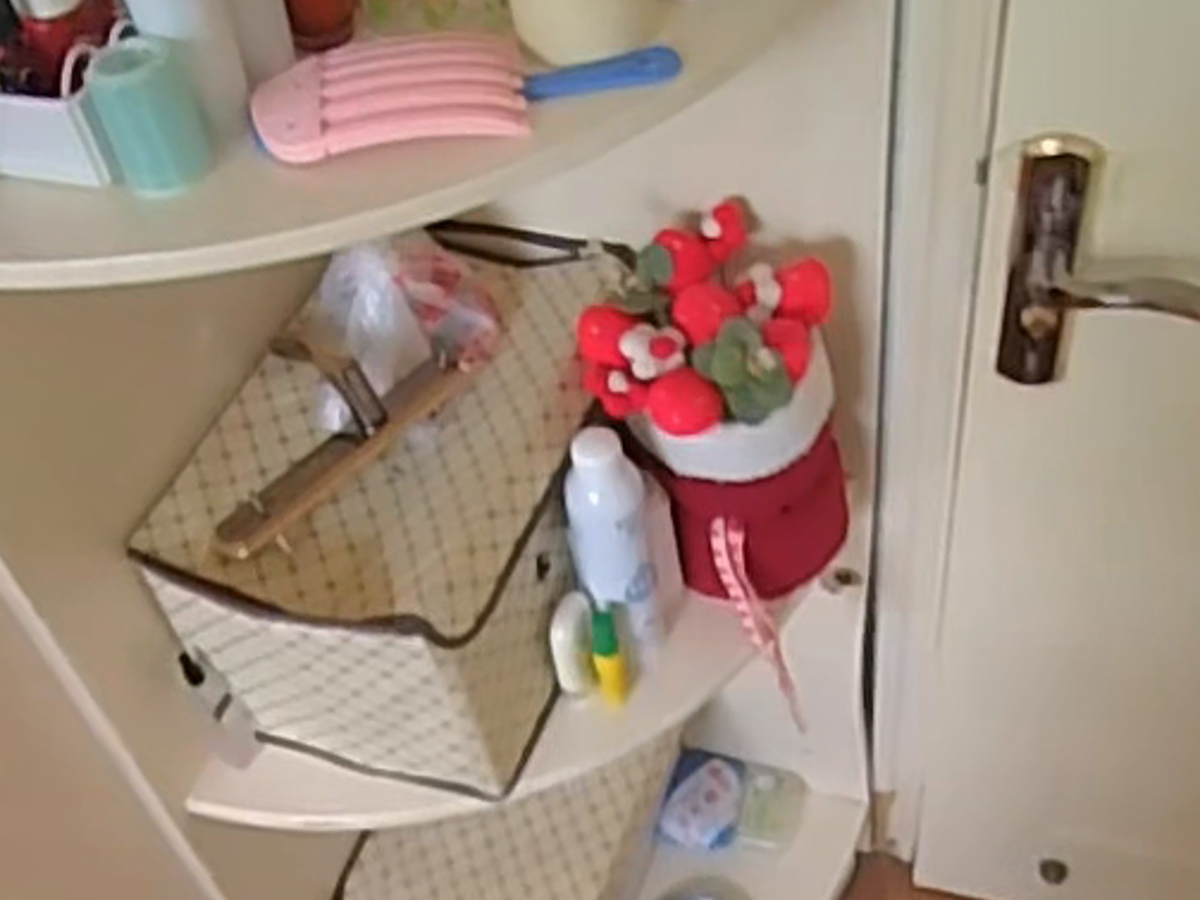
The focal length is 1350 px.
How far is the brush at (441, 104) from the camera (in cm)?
71.1
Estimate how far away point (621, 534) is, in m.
1.00
